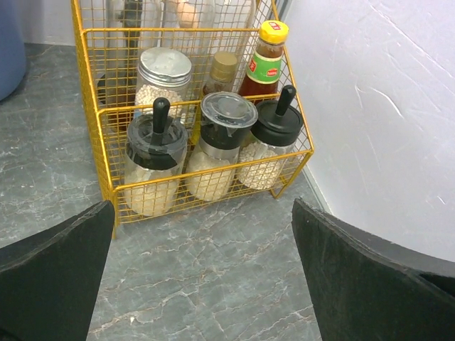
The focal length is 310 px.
To come at the black knobbed lid at 278,126 from its side facing away from the gripper, should you approach it from its right or left, in the camera's view? Return JSON.
=> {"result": "right"}
After a horizontal flip of this photo, the black knobbed lid at 278,126 would be on which side of the gripper: right or left? Return JSON.
=> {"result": "left"}
Would moving the gripper right in the camera's view bring it closer to the sauce bottle at 263,71? Return JSON.
=> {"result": "yes"}
